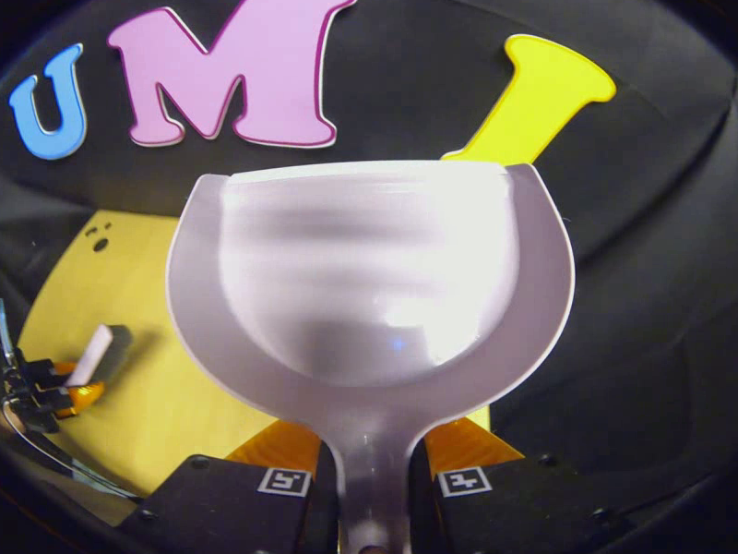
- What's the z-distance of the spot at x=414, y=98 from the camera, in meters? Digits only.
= 0.285
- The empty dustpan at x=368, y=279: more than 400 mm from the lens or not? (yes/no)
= No.
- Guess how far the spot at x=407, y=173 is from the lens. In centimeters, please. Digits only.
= 16.1
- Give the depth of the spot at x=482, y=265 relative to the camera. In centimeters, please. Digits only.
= 16.0
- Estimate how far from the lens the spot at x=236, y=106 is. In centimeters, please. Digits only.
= 30.5
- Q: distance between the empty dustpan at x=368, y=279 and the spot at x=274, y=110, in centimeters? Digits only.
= 31.6
